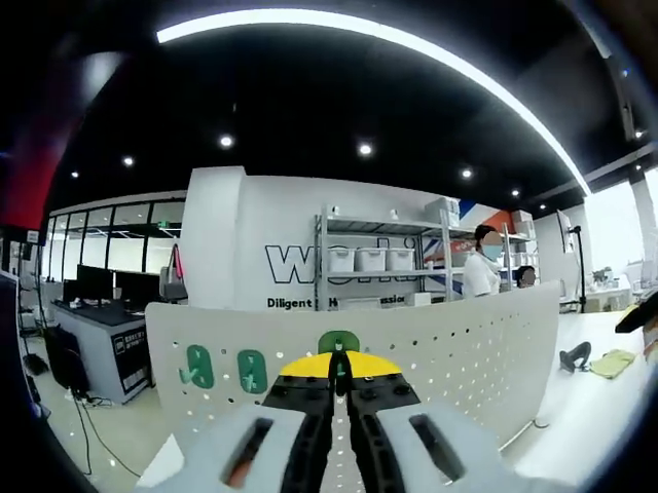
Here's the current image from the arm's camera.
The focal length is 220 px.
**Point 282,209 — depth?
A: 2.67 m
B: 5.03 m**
A

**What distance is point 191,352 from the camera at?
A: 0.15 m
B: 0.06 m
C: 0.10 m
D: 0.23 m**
A

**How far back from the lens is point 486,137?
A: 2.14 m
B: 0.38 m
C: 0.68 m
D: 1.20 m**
A

